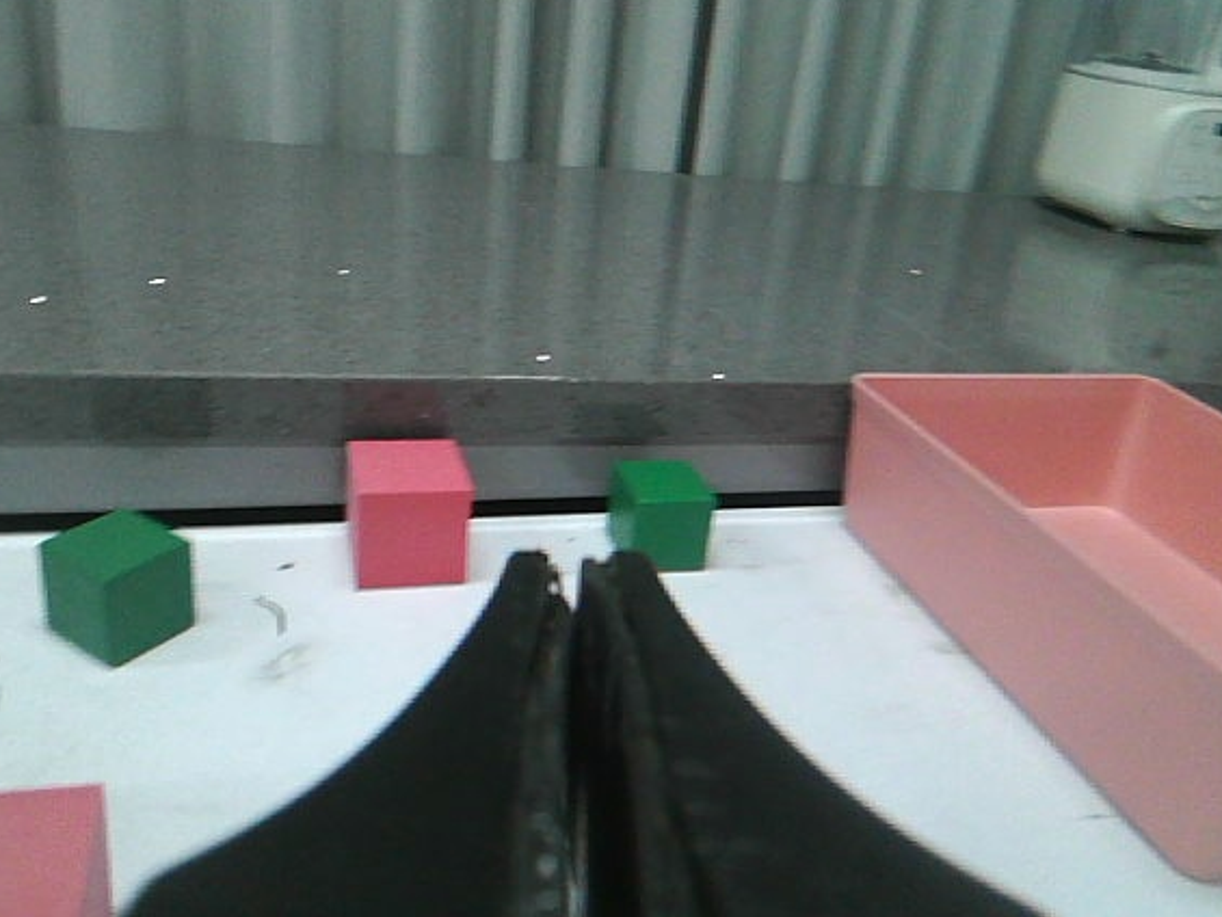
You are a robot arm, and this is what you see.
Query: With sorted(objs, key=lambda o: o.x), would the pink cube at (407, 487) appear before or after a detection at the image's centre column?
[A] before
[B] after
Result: [A]
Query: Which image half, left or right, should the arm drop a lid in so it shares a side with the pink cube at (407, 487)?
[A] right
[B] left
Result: [B]
